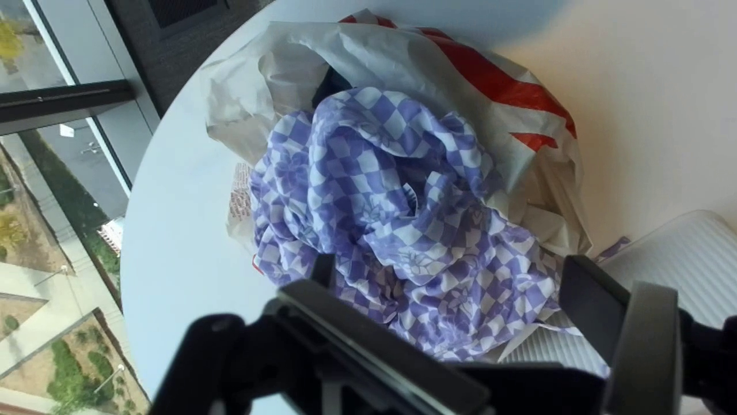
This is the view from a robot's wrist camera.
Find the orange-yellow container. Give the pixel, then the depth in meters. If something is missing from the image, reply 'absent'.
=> absent
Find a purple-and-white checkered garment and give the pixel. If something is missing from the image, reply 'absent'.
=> column 368, row 190
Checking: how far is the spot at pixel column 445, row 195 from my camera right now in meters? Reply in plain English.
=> The depth at the spot at pixel column 445, row 195 is 0.270 m.
